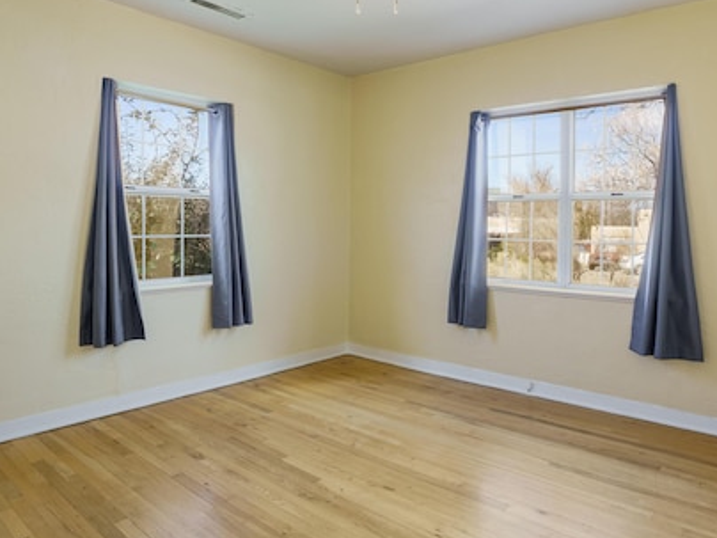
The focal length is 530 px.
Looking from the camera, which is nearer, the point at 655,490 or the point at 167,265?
the point at 655,490

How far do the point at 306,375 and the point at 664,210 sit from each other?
302cm

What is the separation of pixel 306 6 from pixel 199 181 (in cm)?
158

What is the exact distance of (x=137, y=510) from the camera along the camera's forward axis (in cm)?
252

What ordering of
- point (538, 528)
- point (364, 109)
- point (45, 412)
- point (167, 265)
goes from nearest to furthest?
point (538, 528)
point (45, 412)
point (167, 265)
point (364, 109)

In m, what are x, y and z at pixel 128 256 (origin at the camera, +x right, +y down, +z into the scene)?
(-1.53, -0.10, 3.61)

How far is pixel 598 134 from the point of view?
12.2 ft

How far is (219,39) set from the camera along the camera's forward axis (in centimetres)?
405

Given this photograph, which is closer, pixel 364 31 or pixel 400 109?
pixel 364 31

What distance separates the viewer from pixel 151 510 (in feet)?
8.27

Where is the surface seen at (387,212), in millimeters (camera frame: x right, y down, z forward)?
(283, -545, 4925)

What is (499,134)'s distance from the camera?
4.23 metres

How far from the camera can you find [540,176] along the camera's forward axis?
4018mm

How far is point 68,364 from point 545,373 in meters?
3.28

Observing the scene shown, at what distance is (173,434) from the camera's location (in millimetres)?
3373

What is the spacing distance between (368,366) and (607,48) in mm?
3224

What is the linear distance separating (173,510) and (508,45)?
3784mm

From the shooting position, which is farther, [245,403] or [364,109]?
[364,109]

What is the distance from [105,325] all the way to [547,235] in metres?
3.20

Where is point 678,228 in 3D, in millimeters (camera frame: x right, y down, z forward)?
(2038, -264, 3249)

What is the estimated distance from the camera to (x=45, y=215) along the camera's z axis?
3.33 m

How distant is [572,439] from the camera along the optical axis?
3.23 metres

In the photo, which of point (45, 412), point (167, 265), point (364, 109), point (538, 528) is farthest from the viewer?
point (364, 109)
